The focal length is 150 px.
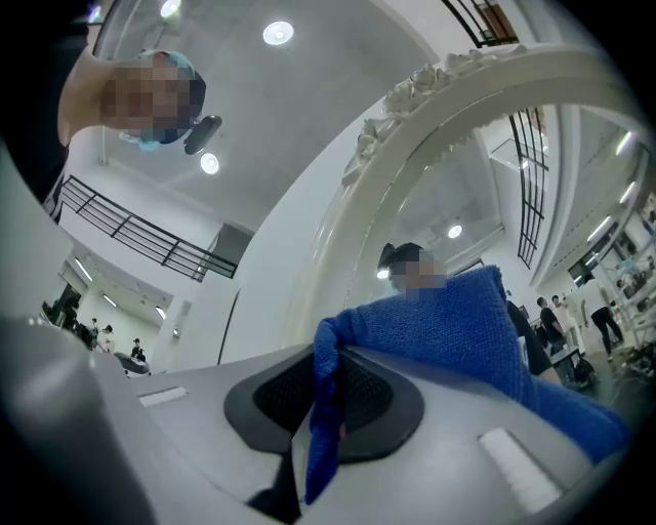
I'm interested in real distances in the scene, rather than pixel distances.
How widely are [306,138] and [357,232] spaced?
375.4 cm

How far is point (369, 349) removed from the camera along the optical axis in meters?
0.097

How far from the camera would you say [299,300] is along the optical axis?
131 mm

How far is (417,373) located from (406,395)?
0.067 ft

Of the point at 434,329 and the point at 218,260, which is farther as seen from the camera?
the point at 218,260

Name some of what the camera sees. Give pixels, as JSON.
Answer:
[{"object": "blue cloth", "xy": [450, 328]}]

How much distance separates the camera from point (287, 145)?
281.9 cm

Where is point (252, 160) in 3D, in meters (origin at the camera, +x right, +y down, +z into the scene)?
(-1.735, -2.396, 2.960)

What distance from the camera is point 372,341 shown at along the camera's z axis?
9.9 centimetres

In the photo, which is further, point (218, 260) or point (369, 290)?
point (218, 260)

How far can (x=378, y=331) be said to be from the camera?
0.324ft

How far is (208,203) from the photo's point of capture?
3.499 m

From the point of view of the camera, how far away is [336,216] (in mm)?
149

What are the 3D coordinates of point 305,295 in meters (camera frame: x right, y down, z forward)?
(-0.019, 0.026, 0.128)

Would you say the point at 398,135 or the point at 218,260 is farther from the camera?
the point at 218,260

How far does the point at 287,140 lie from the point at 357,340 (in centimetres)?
389.4

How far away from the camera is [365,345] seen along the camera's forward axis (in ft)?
0.328

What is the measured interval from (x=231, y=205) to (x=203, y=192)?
0.873 m
